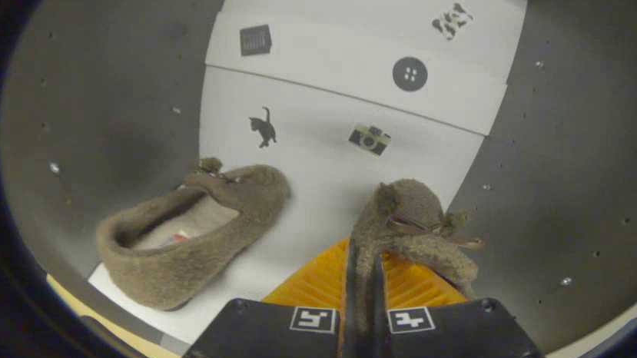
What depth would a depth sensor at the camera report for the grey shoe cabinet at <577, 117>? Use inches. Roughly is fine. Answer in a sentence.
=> The camera is 4in from the grey shoe cabinet at <577, 117>.
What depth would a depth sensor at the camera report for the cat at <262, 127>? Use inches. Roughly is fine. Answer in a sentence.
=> The camera is 11in from the cat at <262, 127>.
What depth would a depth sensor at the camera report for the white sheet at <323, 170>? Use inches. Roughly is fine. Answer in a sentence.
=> The camera is 12in from the white sheet at <323, 170>.
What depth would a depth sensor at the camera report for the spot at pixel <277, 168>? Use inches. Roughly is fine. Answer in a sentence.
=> The camera is 12in from the spot at pixel <277, 168>.
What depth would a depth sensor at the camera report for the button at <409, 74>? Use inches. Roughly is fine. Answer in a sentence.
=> The camera is 9in from the button at <409, 74>.
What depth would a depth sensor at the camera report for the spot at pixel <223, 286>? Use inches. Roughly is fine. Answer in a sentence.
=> The camera is 7in from the spot at pixel <223, 286>.
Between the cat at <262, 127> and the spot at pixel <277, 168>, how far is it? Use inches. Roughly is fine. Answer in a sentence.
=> I'd say 2in.
